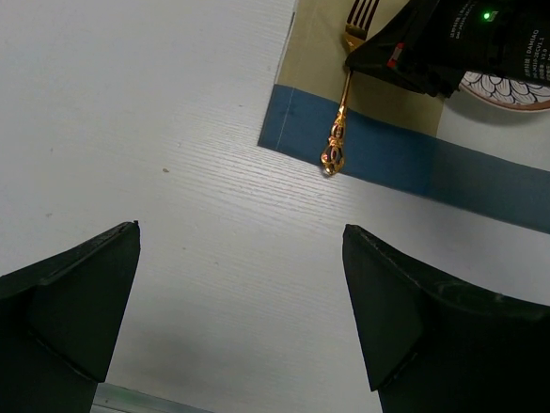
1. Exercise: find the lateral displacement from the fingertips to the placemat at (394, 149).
0.152 m right
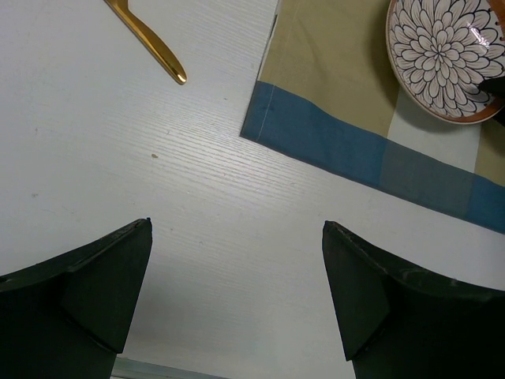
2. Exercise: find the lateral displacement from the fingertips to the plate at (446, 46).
0.276 m right
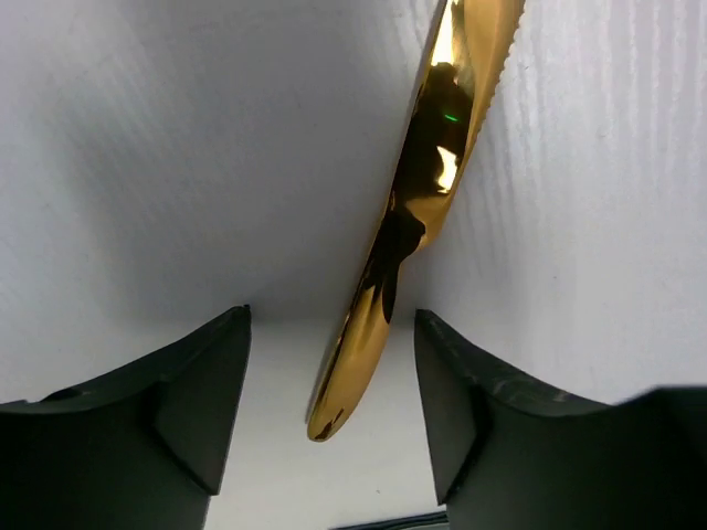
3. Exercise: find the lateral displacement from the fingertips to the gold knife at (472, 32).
0.035 m right
